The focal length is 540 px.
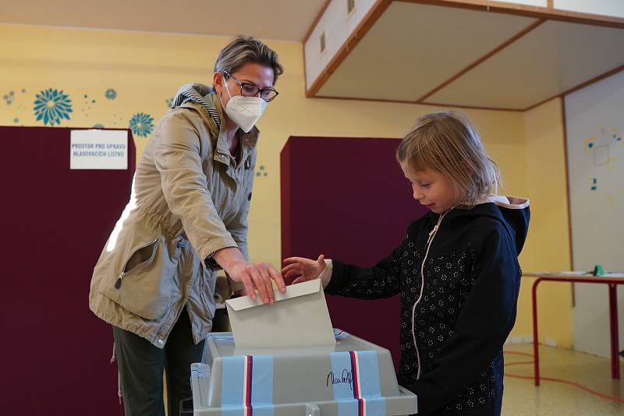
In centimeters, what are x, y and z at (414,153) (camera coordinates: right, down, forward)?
(21, -11, 108)

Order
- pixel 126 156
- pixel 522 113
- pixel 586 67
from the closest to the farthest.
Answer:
pixel 126 156 < pixel 586 67 < pixel 522 113

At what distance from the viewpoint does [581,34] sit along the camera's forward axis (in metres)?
3.14

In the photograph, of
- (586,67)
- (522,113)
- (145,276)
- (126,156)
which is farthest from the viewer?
(522,113)

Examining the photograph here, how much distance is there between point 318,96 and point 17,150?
2.46 m

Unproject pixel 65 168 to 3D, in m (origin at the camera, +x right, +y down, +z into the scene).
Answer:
(-1.08, -0.17, 2.35)

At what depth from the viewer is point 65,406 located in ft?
7.43

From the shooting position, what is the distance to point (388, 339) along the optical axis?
2004mm

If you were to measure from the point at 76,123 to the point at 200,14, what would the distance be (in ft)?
3.97

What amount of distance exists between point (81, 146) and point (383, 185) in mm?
1324

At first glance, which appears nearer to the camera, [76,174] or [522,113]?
[76,174]

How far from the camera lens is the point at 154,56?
4.07 m

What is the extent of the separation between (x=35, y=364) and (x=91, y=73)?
7.91ft

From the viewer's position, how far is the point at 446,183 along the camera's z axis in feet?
3.49

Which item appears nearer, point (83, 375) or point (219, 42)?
point (83, 375)

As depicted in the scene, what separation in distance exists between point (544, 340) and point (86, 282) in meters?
3.79

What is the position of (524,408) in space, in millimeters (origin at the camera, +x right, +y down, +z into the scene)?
(1064, 1005, 2678)

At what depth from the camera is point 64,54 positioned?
394 cm

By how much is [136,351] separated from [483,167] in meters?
0.91

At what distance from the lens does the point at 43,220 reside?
234 cm

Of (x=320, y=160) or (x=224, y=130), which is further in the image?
(x=320, y=160)

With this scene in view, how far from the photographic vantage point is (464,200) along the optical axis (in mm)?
1078

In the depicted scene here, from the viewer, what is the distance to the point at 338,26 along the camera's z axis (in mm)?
3400
